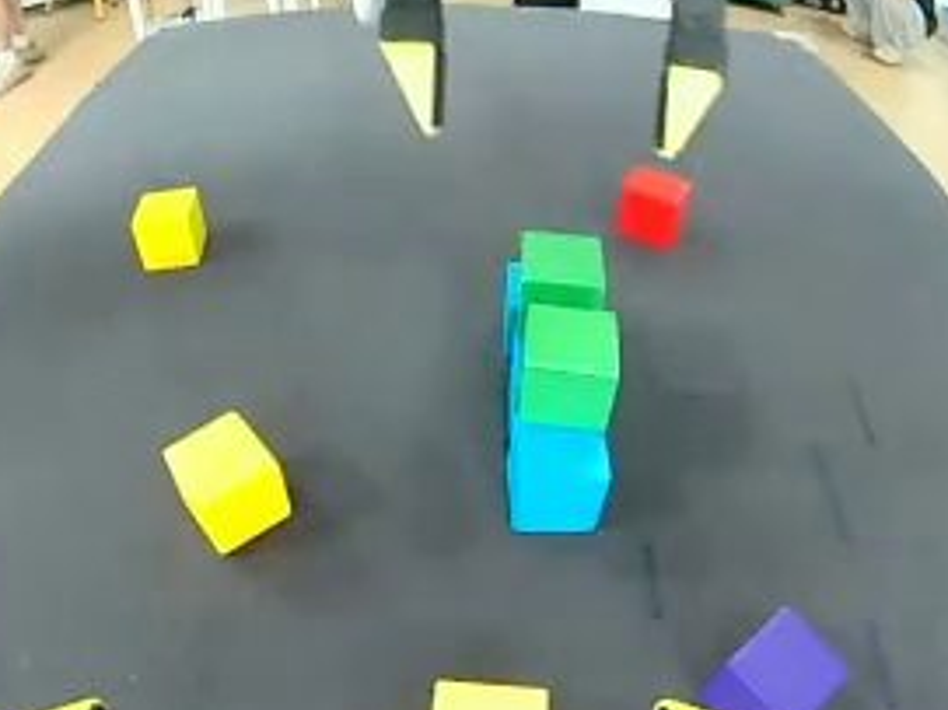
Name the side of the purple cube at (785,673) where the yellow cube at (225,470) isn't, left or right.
Right.
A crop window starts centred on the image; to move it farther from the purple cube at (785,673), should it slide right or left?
Left.
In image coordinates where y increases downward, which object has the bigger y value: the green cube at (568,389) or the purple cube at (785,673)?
The purple cube.
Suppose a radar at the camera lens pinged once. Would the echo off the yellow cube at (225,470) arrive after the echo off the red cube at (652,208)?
No.
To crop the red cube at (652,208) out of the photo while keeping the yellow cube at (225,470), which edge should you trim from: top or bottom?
Top.
